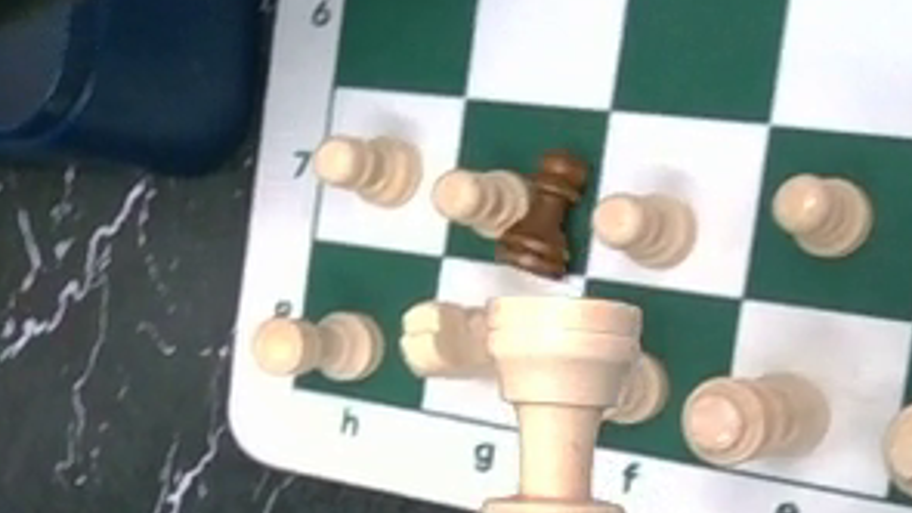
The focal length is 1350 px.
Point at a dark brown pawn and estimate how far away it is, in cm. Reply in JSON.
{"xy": [539, 239], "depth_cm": 29.8}
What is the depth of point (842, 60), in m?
0.277
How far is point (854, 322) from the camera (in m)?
0.277
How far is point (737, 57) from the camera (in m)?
0.285
